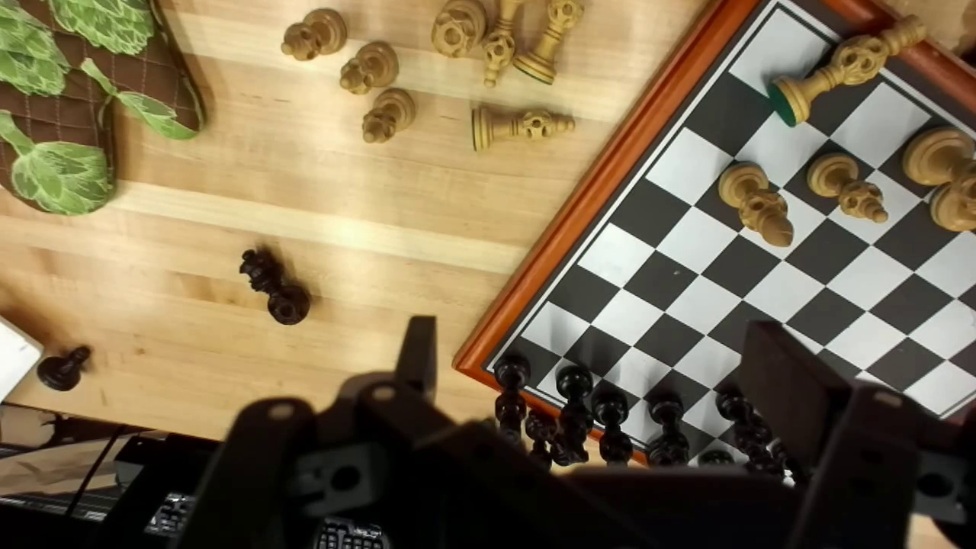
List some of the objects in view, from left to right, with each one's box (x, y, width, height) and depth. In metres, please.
1. green brown oven mitt: [0, 0, 204, 215], 0.374 m
2. black chess piece: [37, 346, 54, 45], 0.529 m
3. black chess piece: [239, 249, 71, 76], 0.451 m
4. light wooden chess piece: [281, 8, 67, 53], 0.342 m
5. light wooden chess piece: [340, 42, 60, 53], 0.348 m
6. light wooden chess piece: [363, 89, 53, 54], 0.364 m
7. light wooden chess piece: [432, 0, 55, 58], 0.328 m
8. chessboard: [454, 0, 522, 461], 0.415 m
9. light wooden chess piece: [472, 108, 104, 44], 0.369 m
10. light wooden chess piece: [483, 0, 43, 88], 0.341 m
11. black chess piece: [495, 355, 36, 90], 0.453 m
12. light wooden chess piece: [513, 0, 71, 85], 0.347 m
13. black chess piece: [525, 410, 32, 60], 0.486 m
14. black chess piece: [556, 365, 38, 98], 0.452 m
15. black chess piece: [592, 390, 42, 77], 0.463 m
16. black chess piece: [646, 396, 43, 70], 0.422 m
17. light wooden chess piece: [718, 163, 76, 84], 0.352 m
18. light wooden chess piece: [768, 16, 158, 110], 0.308 m
19. light wooden chess piece: [807, 153, 81, 70], 0.346 m
20. light wooden chess piece: [903, 128, 73, 104], 0.334 m

